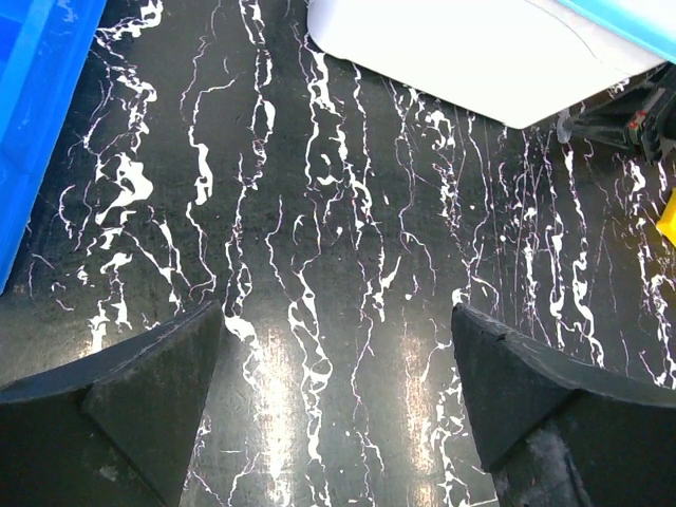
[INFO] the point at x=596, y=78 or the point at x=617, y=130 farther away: the point at x=617, y=130
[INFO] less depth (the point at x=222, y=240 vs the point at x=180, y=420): the point at x=180, y=420
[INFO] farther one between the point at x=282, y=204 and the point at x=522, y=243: the point at x=522, y=243
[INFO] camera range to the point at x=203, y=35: 35.7 cm
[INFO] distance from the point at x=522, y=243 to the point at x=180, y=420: 42.3 cm
